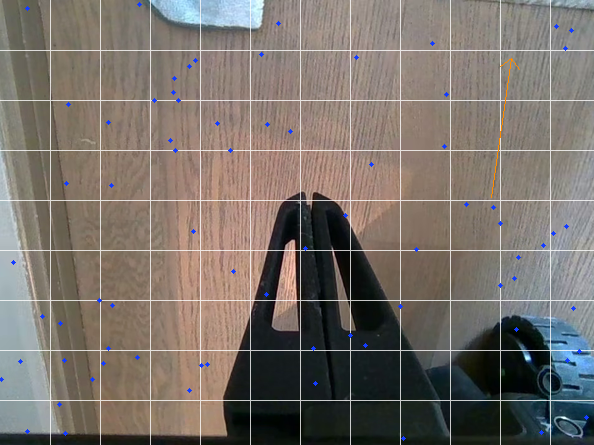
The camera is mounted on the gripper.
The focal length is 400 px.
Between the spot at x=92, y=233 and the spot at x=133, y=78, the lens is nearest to the spot at x=133, y=78.
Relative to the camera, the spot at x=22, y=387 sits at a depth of 0.438 m.
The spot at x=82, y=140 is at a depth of 0.442 m.
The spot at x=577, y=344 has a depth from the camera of 0.466 m.
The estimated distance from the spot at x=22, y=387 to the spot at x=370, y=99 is 0.507 m.
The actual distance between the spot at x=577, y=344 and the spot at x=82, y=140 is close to 0.602 m.
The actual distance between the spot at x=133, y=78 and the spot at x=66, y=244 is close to 0.216 m.
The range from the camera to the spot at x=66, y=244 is 0.475 m.
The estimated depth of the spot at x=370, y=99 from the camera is 0.446 m.
